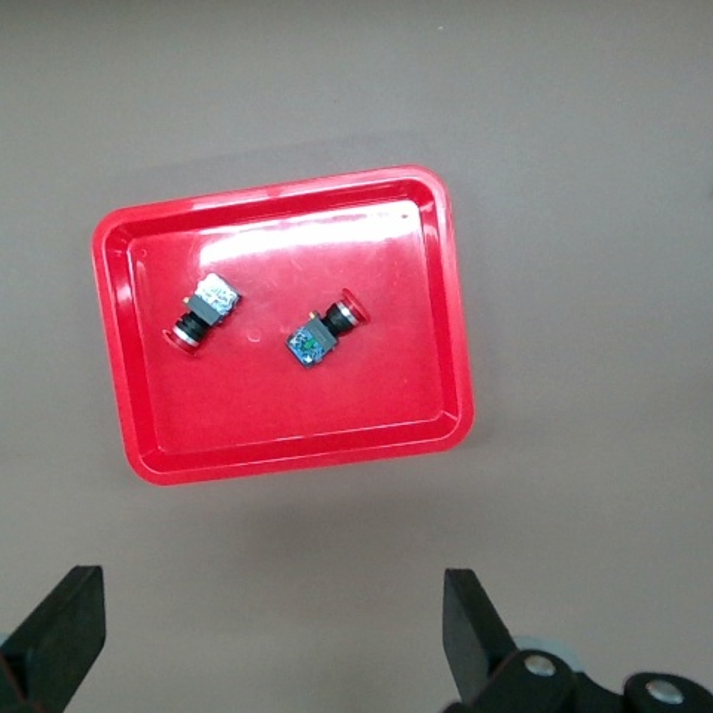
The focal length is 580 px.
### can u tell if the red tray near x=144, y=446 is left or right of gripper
left

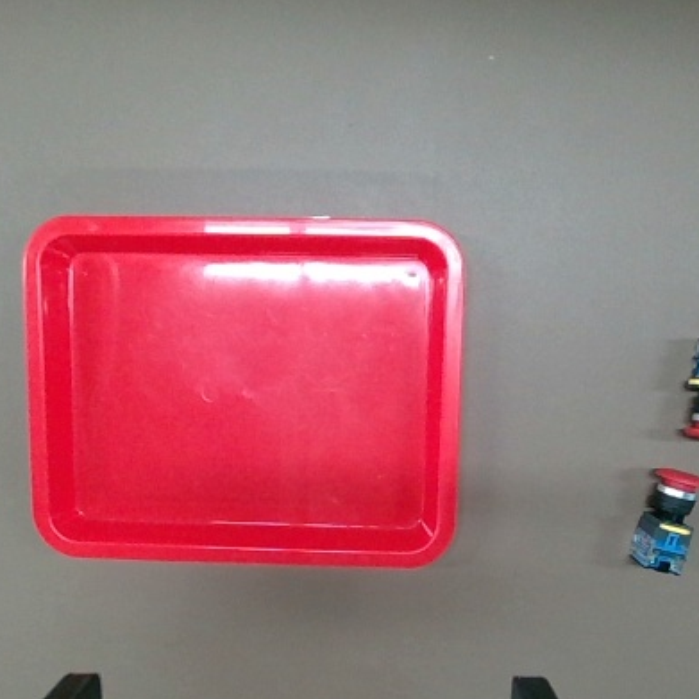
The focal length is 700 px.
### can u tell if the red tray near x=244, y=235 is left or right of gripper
left

